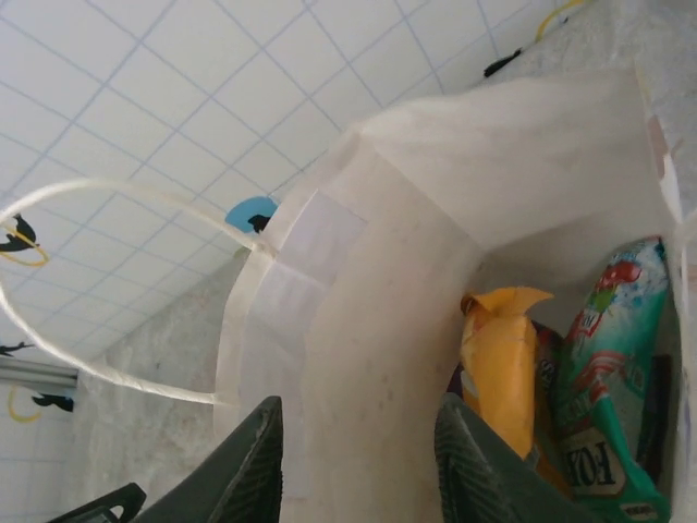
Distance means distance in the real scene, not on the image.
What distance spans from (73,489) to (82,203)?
49.0 centimetres

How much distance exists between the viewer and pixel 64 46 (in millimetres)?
397

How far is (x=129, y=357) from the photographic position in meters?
0.745

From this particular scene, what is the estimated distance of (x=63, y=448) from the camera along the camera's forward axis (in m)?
0.807

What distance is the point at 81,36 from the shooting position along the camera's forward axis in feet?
1.290

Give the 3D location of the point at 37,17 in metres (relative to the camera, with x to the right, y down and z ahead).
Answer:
(-0.279, -0.216, 0.374)

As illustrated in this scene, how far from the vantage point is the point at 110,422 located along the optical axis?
2.310 ft

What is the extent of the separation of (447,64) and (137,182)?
410 mm

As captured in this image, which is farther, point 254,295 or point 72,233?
point 72,233

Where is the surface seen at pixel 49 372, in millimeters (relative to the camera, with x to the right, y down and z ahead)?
(-597, 216, 830)

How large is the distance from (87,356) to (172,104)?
61.4cm

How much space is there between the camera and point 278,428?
0.087 m

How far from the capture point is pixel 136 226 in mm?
597

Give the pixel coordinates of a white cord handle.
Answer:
(109, 196)

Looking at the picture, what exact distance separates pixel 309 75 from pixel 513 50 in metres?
0.248

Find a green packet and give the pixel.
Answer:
(610, 381)

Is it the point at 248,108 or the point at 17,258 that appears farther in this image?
the point at 17,258

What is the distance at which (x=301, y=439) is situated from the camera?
0.206 m

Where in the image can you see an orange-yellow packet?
[501,365]

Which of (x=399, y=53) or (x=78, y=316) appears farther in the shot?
(x=78, y=316)
